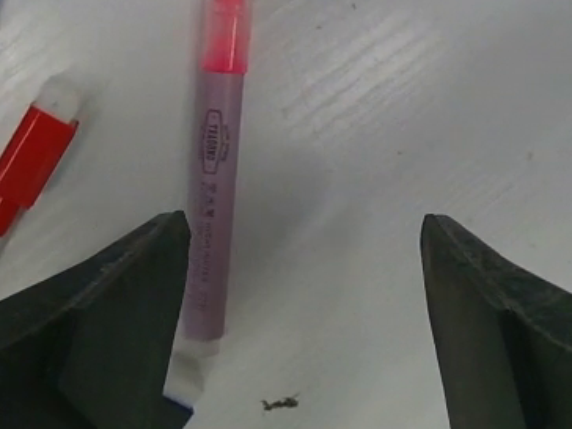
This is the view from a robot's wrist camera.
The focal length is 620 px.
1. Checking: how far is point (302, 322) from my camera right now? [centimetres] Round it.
Approximately 19 cm.
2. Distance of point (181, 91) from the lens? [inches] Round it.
Approximately 7 in.
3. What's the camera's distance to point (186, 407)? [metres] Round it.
Approximately 0.18 m.
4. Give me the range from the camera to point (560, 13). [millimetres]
Approximately 188 mm.
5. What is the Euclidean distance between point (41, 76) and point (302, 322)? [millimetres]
Approximately 103 mm.
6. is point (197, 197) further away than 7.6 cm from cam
Yep.
